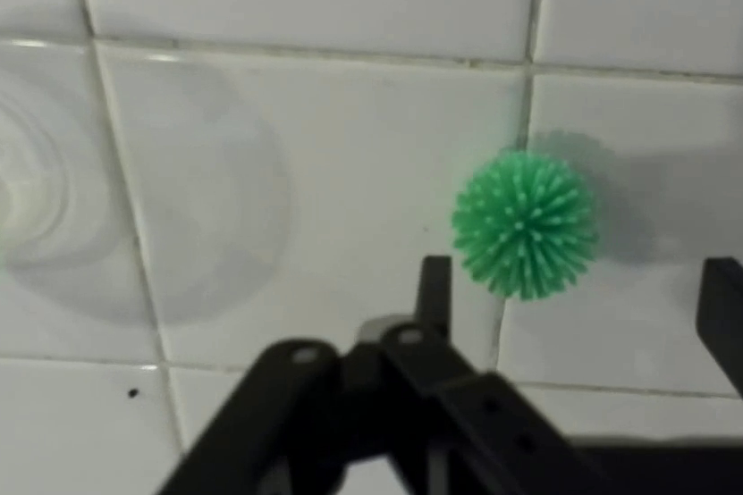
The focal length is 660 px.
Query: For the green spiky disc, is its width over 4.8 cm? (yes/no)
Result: No.
